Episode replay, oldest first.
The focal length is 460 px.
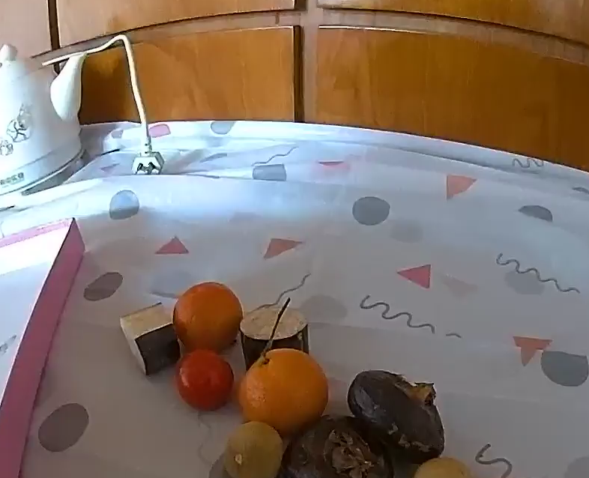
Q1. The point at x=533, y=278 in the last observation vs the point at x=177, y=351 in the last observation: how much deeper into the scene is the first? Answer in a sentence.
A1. Compared with the point at x=177, y=351 in the last observation, the point at x=533, y=278 in the last observation is farther from the lens by 0.064 meters.

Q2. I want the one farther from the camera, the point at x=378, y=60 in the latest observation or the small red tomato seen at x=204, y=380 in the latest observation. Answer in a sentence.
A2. Looking at the point at x=378, y=60 in the latest observation and the small red tomato seen at x=204, y=380 in the latest observation, the one further back is the point at x=378, y=60 in the latest observation.

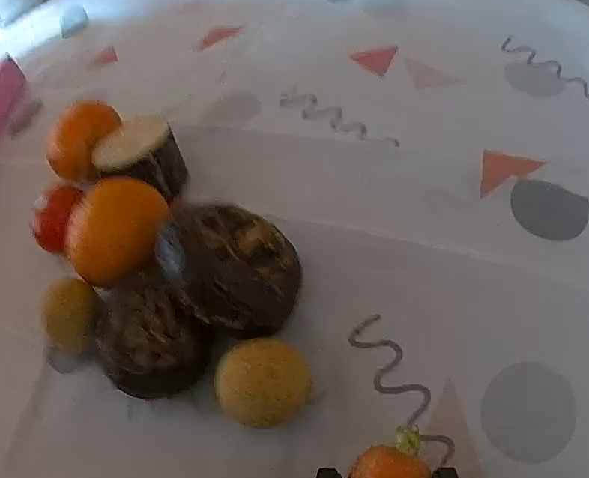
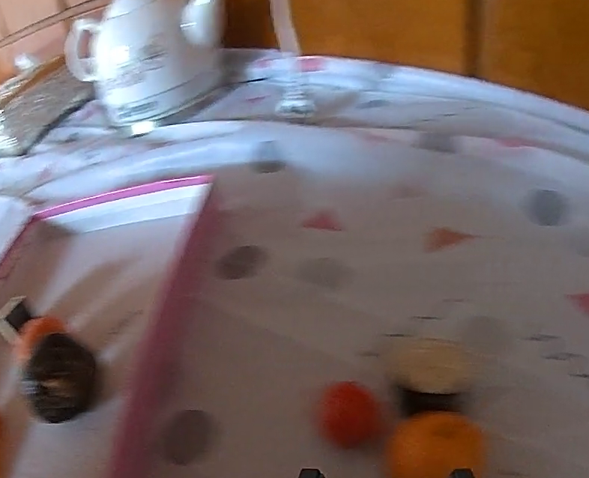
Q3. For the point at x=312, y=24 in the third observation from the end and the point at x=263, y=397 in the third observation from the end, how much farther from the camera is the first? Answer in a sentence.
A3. The additional distance from the camera to the point at x=312, y=24 in the third observation from the end, beyond the point at x=263, y=397 in the third observation from the end, is 0.284 meters.

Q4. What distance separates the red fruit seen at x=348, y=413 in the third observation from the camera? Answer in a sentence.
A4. Looking through the camera, the red fruit seen at x=348, y=413 in the third observation is about 0.186 meters away.

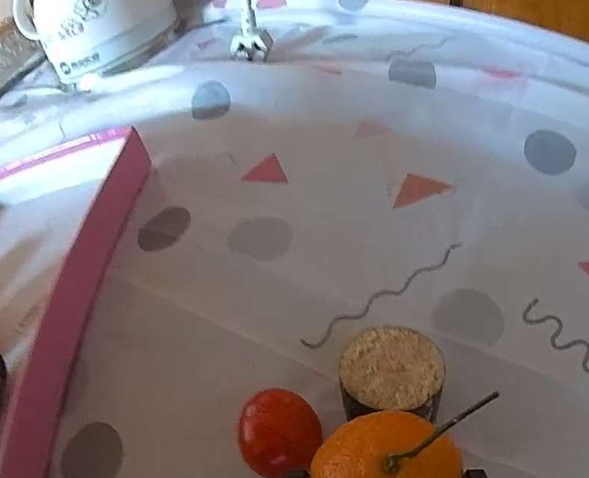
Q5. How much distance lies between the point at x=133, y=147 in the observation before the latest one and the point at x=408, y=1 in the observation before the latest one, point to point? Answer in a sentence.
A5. The point at x=133, y=147 in the observation before the latest one and the point at x=408, y=1 in the observation before the latest one are 0.309 meters apart.

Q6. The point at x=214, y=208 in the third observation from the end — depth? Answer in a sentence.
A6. The point at x=214, y=208 in the third observation from the end is at a depth of 0.143 meters.

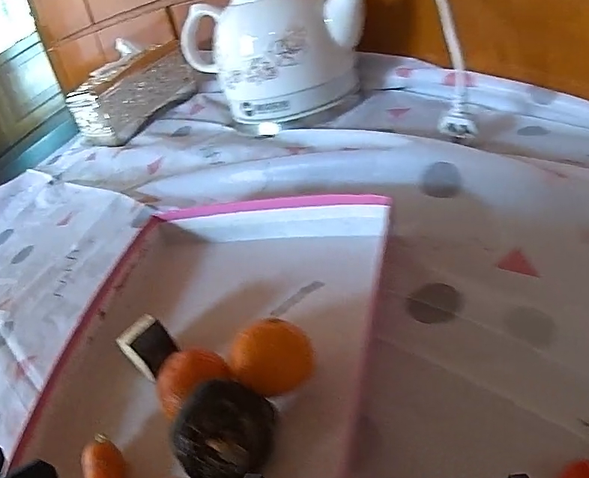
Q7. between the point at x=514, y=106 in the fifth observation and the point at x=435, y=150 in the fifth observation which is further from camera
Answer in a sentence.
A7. Of the point at x=514, y=106 in the fifth observation and the point at x=435, y=150 in the fifth observation, the one farther from the camera is the point at x=514, y=106 in the fifth observation.

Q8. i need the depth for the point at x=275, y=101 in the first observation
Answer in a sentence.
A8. In camera coordinates, the point at x=275, y=101 in the first observation has a depth of 0.519 meters.

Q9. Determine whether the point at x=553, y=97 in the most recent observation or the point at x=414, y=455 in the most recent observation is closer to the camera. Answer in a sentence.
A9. Measured from the camera, the closer of the point at x=553, y=97 in the most recent observation and the point at x=414, y=455 in the most recent observation is the point at x=414, y=455 in the most recent observation.

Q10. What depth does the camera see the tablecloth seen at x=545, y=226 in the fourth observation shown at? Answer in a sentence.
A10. Measured from the camera, the tablecloth seen at x=545, y=226 in the fourth observation shown is 0.202 meters away.

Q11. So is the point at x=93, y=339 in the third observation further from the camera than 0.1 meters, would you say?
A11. yes

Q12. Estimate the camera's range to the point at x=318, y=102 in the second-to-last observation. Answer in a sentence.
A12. The camera depth at the point at x=318, y=102 in the second-to-last observation is 0.283 meters.

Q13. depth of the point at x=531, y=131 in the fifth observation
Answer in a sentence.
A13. The point at x=531, y=131 in the fifth observation has a depth from the camera of 0.378 meters.

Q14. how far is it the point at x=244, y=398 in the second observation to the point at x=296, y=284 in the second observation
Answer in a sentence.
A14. Measured in 3D, the distance from the point at x=244, y=398 in the second observation to the point at x=296, y=284 in the second observation is 0.040 meters.

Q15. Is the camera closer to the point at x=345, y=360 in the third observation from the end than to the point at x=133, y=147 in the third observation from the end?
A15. yes

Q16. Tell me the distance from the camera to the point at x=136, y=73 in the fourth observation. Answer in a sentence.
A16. The range from the camera to the point at x=136, y=73 in the fourth observation is 0.365 meters.

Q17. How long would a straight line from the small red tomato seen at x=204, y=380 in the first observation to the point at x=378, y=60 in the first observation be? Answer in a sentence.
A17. The real-world distance between the small red tomato seen at x=204, y=380 in the first observation and the point at x=378, y=60 in the first observation is approximately 0.381 meters.

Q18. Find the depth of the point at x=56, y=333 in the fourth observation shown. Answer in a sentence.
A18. From where the picture was taken, the point at x=56, y=333 in the fourth observation shown is about 0.179 meters away.

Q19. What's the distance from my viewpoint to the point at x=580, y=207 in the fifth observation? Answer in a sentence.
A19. The image puts the point at x=580, y=207 in the fifth observation at a depth of 0.272 meters.

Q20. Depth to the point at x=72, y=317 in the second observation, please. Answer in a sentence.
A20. The point at x=72, y=317 in the second observation has a depth from the camera of 0.142 meters.

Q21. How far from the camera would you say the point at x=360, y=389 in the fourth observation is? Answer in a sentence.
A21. The image puts the point at x=360, y=389 in the fourth observation at a depth of 0.134 meters.

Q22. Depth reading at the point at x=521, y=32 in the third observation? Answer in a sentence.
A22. The point at x=521, y=32 in the third observation lies at roughly 0.364 meters from the camera.

